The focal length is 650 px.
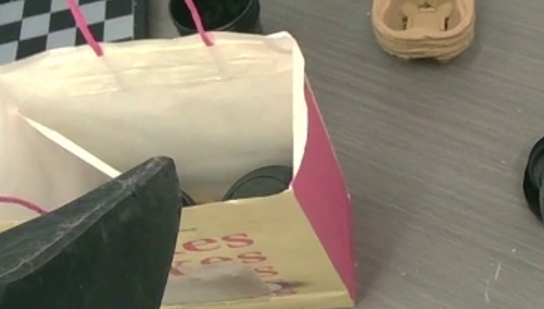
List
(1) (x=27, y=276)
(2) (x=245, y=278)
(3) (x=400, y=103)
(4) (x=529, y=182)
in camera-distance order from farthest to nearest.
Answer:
(3) (x=400, y=103)
(4) (x=529, y=182)
(2) (x=245, y=278)
(1) (x=27, y=276)

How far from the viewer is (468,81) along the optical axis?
0.67 metres

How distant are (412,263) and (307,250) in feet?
0.61

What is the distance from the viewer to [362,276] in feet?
1.98

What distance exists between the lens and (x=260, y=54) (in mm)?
429

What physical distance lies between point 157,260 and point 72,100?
0.36 meters

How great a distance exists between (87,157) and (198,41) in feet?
0.43

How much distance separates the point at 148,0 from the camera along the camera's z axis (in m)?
0.83

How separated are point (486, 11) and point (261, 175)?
1.172 ft

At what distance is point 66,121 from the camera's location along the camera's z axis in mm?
497

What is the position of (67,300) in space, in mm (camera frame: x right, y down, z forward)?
(-30, 21, 103)

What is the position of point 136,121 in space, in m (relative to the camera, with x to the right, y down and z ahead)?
(-0.099, -0.026, 0.507)

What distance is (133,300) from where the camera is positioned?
0.422 feet

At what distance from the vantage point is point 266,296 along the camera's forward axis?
21.55 inches

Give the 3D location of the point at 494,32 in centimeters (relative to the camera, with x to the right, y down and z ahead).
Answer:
(25.3, -13.8, 69.7)

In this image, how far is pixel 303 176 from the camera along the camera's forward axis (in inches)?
14.96

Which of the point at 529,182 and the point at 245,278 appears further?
the point at 529,182

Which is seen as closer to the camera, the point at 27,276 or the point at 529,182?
the point at 27,276

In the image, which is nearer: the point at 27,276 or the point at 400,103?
the point at 27,276

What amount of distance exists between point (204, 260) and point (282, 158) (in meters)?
0.13

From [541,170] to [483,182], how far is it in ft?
0.21

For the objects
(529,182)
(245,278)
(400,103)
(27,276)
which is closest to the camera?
(27,276)

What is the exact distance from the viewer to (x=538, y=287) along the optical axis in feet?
1.82
